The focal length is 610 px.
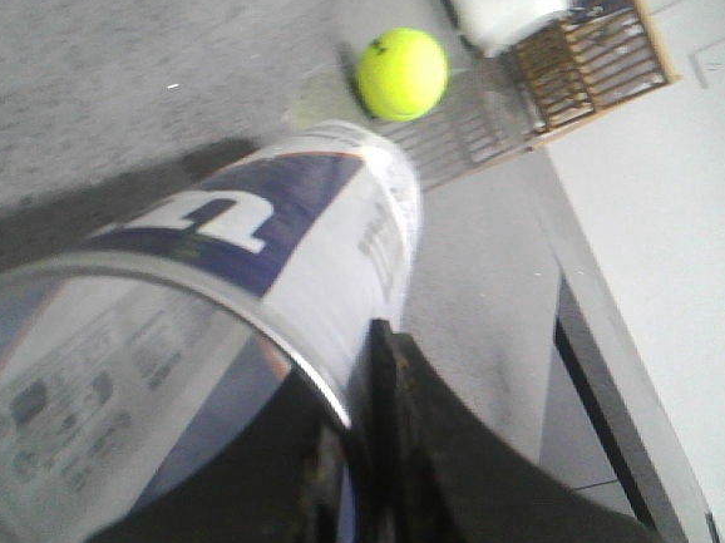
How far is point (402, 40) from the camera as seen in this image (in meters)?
0.42

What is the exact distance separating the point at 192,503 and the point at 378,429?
0.04 m

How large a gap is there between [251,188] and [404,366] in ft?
0.19

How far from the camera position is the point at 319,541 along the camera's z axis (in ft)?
0.25

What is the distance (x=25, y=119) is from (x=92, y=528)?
0.12 metres

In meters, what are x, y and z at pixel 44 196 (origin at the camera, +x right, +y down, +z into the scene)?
(-0.091, -0.022, 0.176)

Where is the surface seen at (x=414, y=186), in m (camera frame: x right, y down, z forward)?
(0.020, -0.032, 0.231)

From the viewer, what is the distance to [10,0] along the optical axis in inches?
7.37

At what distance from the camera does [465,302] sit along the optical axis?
0.48 m

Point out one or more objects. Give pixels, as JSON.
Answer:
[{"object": "clear can", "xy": [326, 213]}]

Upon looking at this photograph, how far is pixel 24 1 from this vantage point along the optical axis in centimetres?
19.2

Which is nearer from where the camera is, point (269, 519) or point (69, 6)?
point (269, 519)

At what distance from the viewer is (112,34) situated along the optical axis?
0.732 ft

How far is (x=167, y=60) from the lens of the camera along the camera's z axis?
0.809 ft

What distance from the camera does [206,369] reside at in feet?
0.56

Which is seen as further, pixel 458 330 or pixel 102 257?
pixel 458 330

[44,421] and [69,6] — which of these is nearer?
[44,421]
